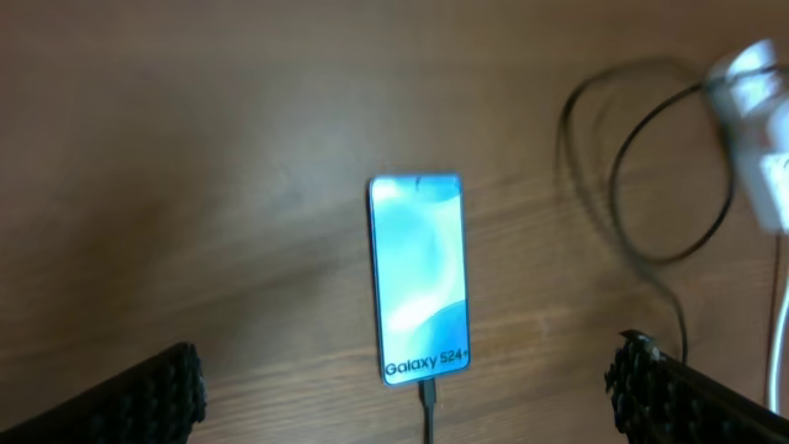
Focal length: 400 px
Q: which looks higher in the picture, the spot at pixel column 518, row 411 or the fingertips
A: The fingertips
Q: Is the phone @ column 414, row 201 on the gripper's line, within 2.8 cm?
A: No
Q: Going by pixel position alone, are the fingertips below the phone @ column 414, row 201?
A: Yes
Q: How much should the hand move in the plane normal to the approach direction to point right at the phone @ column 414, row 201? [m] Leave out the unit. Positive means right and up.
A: [0.015, -0.047]
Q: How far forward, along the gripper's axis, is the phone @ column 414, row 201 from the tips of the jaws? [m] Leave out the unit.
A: 0.208
